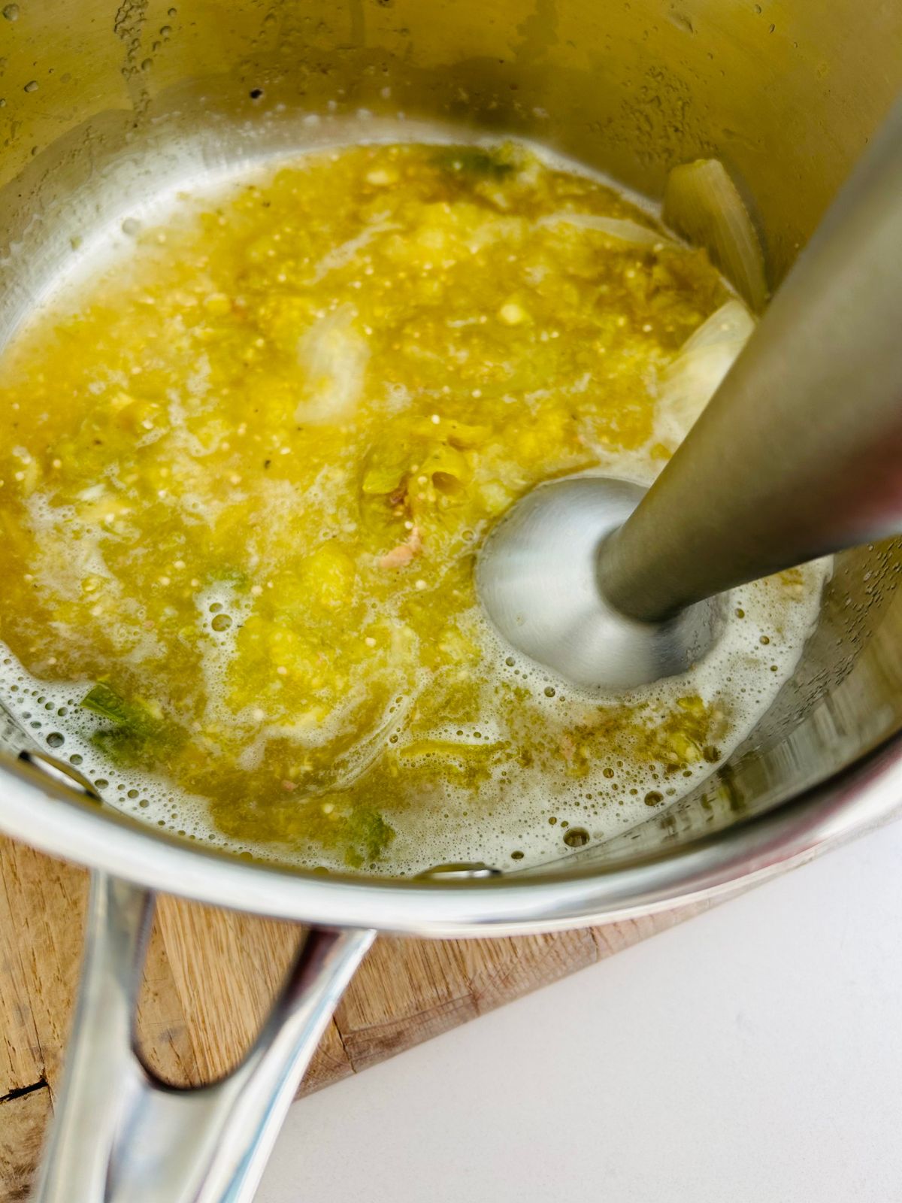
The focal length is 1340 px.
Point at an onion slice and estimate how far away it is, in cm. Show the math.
Pixel: (717, 225)
Opposite edges: (681, 166), (764, 304)
Apparent span = sqrt((764 - 681)**2 + (304 - 166)**2) = 161 px
Real span ~ 4.0 cm
Depth = focal length * real span / apparent span = 1340 * 4.0 / 161 = 33.3 cm
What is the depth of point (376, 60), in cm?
33.6
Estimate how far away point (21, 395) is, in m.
0.310
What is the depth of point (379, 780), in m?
0.277
